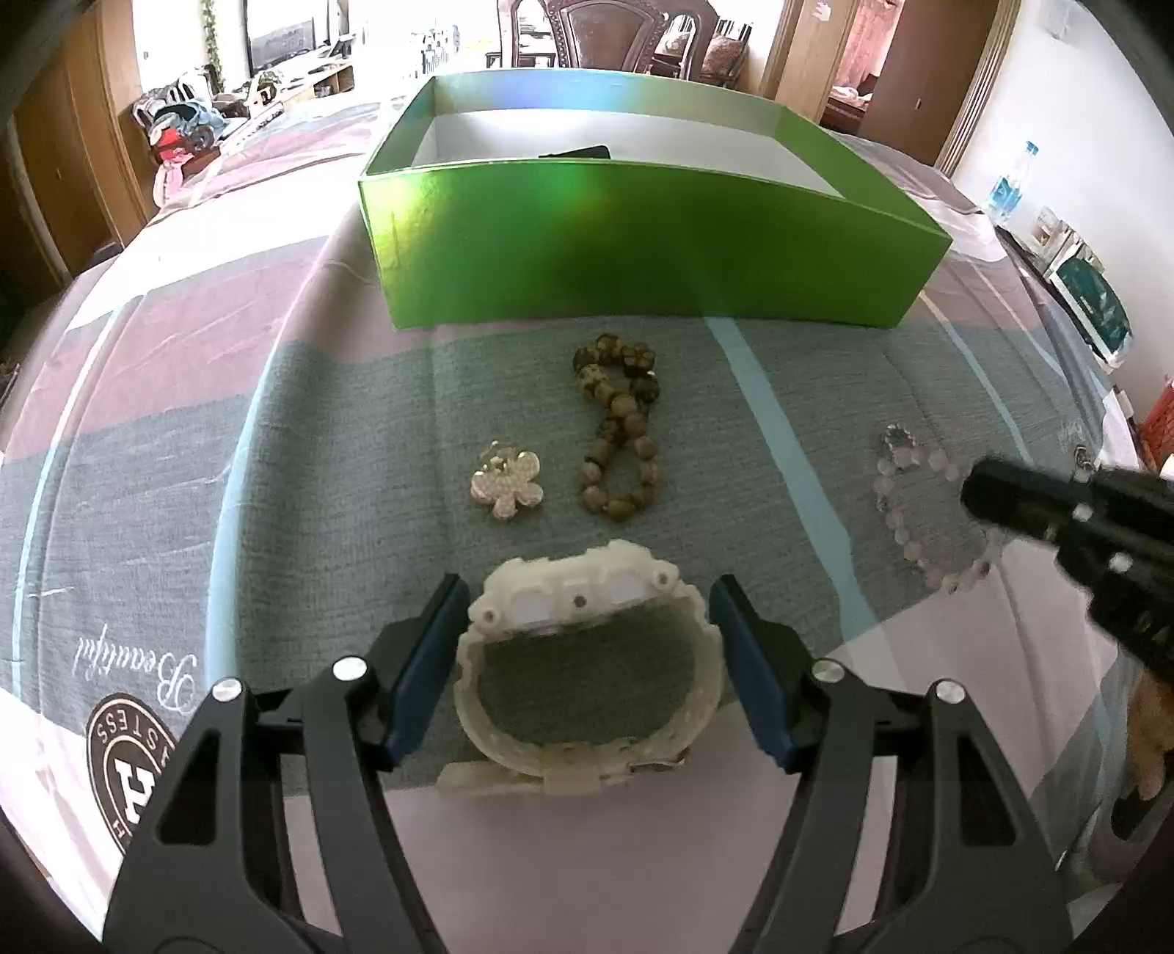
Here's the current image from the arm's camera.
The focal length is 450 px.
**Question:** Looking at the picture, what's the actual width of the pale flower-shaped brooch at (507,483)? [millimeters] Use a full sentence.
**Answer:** Measured across, the pale flower-shaped brooch at (507,483) comes to 21 millimeters.

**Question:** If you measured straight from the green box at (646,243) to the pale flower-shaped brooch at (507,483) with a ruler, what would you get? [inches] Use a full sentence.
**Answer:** The green box at (646,243) and the pale flower-shaped brooch at (507,483) are 4.1 inches apart.

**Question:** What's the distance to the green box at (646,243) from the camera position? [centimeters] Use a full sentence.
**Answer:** The camera is separated from the green box at (646,243) by 15.7 centimeters.

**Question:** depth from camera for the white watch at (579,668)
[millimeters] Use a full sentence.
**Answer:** The camera is separated from the white watch at (579,668) by 118 millimeters.

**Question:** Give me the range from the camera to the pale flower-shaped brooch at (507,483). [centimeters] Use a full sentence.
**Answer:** Relative to the camera, the pale flower-shaped brooch at (507,483) sits at a depth of 13.2 centimeters.

